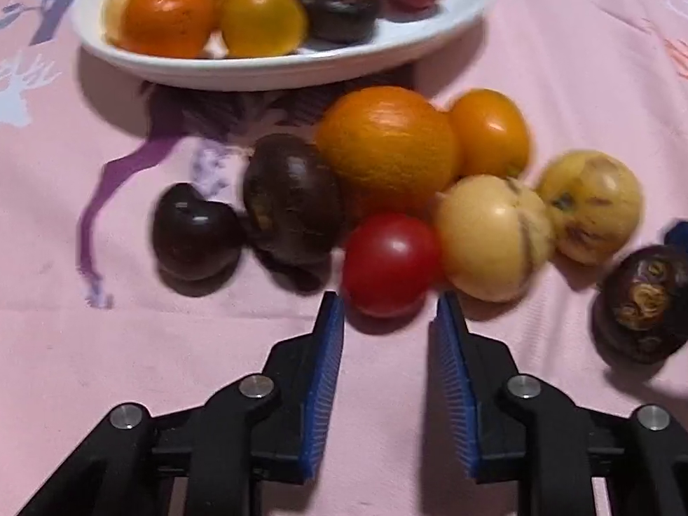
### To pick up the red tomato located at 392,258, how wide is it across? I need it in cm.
2.8 cm

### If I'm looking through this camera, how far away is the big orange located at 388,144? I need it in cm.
12.4 cm

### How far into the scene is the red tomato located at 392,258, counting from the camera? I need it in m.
0.118 m

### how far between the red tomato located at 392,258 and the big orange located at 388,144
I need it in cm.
3.2 cm

